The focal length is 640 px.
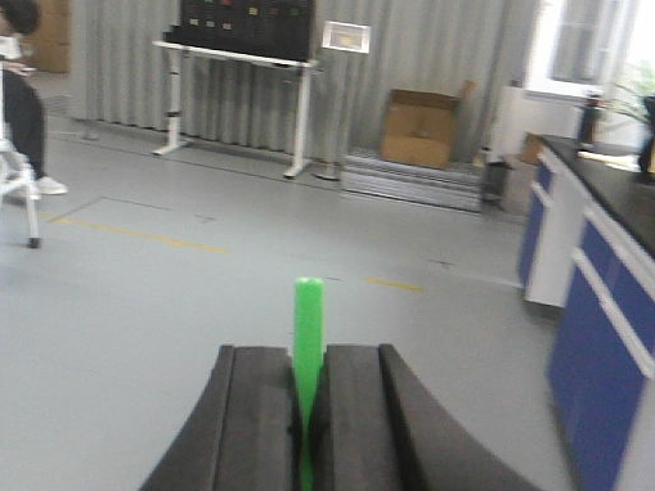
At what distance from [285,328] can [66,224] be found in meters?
1.428

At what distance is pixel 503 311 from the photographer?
2862mm

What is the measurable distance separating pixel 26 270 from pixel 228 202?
4.833 feet

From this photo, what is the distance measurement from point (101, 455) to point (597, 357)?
4.248 ft

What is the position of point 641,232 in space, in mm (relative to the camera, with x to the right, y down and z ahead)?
(729, -33, 1517)

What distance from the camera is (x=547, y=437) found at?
1.985m

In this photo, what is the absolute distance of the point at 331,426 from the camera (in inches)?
3.55

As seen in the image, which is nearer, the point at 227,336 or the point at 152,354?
the point at 152,354

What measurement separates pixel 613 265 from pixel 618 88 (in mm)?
1507

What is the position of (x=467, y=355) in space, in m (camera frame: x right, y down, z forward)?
(0.522, 0.410, 2.415)

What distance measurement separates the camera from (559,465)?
1861 millimetres

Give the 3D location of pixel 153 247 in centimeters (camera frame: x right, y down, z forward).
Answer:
(-82.3, 0.9, 299.4)

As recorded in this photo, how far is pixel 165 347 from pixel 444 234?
2.153m

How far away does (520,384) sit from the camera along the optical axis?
2.267 meters

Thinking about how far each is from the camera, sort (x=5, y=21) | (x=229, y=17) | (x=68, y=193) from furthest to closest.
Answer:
(x=229, y=17)
(x=68, y=193)
(x=5, y=21)

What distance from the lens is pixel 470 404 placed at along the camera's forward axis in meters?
2.099

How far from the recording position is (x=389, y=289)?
2.910m

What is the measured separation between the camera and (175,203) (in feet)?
12.107

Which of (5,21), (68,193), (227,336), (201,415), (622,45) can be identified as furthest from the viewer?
(68,193)

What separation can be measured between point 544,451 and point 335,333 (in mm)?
834

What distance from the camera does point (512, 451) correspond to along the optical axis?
1885 mm

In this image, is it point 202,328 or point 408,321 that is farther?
point 408,321

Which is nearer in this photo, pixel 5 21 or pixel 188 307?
pixel 188 307
